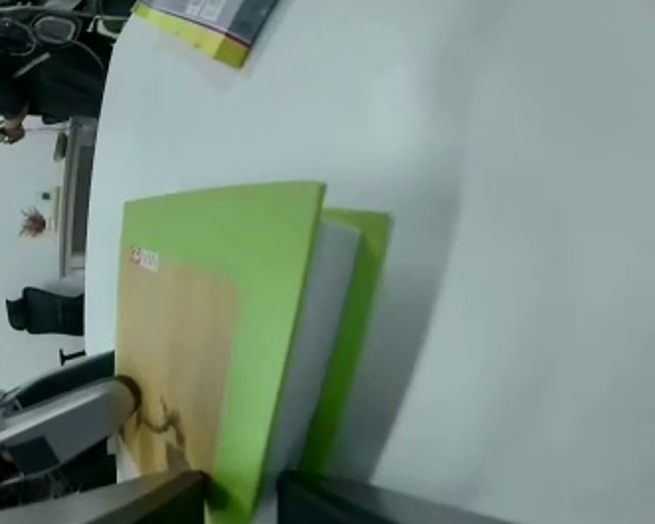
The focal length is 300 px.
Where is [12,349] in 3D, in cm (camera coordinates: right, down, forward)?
(-267.2, 63.4, 157.1)

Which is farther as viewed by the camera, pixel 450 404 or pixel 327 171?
pixel 327 171

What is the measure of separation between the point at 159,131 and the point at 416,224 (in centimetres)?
22.5

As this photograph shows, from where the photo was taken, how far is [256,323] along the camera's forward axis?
0.259ft

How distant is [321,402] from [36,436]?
147 mm

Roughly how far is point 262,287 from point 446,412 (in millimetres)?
58

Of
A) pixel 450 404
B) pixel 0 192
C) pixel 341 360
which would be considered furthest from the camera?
pixel 0 192

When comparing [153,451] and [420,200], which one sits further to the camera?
[153,451]

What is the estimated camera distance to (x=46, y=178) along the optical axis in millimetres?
1770

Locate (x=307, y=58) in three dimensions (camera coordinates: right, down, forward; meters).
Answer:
(-0.004, -0.082, 0.114)

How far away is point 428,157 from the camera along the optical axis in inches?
3.29

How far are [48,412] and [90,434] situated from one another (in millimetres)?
26

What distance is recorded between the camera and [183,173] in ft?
0.582

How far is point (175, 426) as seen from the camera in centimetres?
10.1

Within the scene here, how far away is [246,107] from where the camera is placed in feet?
0.452

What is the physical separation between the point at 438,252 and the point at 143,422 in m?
0.159

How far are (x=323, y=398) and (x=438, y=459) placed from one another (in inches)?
1.58

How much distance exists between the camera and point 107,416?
112 mm

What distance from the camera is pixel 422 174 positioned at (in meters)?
0.084

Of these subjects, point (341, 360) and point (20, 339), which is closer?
point (341, 360)

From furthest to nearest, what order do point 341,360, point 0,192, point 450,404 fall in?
point 0,192
point 341,360
point 450,404

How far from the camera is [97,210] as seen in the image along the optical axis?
14.74 inches

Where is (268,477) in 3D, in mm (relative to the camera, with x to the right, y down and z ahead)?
(-16, 69, 78)
